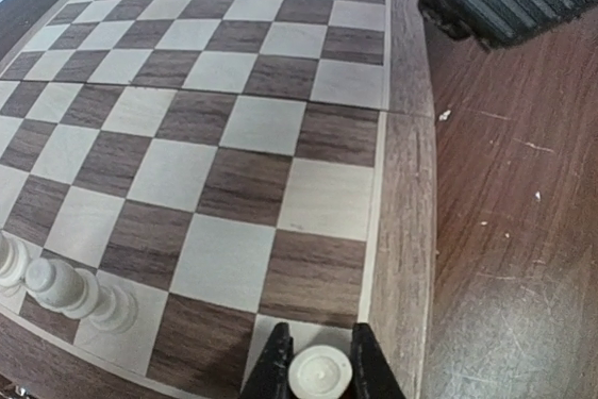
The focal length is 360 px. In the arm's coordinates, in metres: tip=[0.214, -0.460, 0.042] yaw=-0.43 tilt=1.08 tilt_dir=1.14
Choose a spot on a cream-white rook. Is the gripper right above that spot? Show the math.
Cream-white rook: pixel (66, 289)
Spot straight below the gripper: (321, 343)
Error right in the image ~ -0.063 m
Error up in the image ~ 0.002 m
Image right, in the arm's axes = (cos(yaw), sin(yaw)) = (cos(-0.43), sin(-0.43)) = (0.909, -0.417)
Image up, in the arm's axes = (-sin(yaw), cos(yaw)) = (0.417, 0.909)
Move = error right * image right + error up * image up = -0.063 * (0.909, -0.417) + 0.002 * (0.417, 0.909) = (-0.056, 0.028) m
Goal = tip + move = (0.214, -0.460) + (-0.056, 0.028) = (0.158, -0.432) m
Length of the move = sqrt((-0.056)**2 + 0.028**2) = 0.063 m
Lined up (within 0.02 m)? 0.063 >= 0.02, so no
